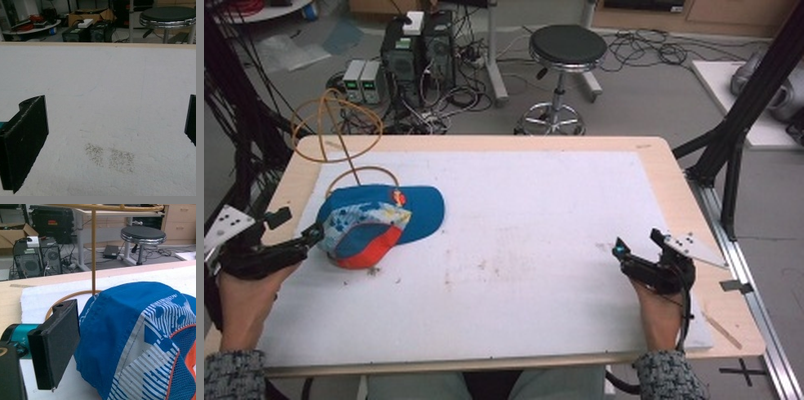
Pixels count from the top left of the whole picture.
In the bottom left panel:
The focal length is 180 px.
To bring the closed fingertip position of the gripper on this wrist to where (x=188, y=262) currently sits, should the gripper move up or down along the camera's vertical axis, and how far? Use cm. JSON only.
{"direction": "up", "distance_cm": 14.8}

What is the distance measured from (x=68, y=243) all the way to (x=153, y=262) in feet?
4.284

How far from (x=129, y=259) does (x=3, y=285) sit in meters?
1.833

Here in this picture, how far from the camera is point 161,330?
145 mm

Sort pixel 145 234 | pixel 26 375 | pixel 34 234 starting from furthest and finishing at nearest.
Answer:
1. pixel 34 234
2. pixel 145 234
3. pixel 26 375

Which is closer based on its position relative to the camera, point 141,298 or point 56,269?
point 141,298

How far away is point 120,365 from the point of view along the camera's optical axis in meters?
0.142

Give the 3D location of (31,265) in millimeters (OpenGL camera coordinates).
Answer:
(-489, 273, -1414)

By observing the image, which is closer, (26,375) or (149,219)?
(26,375)

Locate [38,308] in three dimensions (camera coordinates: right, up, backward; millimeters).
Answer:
(-105, -12, -337)

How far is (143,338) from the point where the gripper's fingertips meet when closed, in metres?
0.037

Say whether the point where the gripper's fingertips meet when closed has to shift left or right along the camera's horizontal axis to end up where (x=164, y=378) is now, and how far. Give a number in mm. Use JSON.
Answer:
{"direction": "right", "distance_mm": 23}

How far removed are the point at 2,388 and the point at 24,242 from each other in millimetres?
1690

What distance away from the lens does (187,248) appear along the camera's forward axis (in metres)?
2.735

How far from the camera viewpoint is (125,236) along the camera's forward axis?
116.8 cm

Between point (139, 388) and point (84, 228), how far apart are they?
6.199 ft

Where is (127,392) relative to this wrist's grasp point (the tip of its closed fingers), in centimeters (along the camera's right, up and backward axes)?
(-0.4, -6.2, -2.4)

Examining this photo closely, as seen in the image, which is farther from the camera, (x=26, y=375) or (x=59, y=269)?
(x=59, y=269)

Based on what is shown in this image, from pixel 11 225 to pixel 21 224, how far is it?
148 millimetres

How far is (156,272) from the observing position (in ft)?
1.522

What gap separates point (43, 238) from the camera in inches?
68.25

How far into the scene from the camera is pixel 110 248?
2447mm

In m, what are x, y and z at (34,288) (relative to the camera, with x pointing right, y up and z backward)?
(-0.132, 0.028, -0.395)

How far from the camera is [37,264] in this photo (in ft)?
4.674

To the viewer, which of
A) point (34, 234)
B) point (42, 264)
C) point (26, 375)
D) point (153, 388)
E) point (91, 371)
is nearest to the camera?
point (153, 388)

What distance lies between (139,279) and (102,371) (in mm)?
317

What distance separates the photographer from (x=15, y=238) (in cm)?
217.2
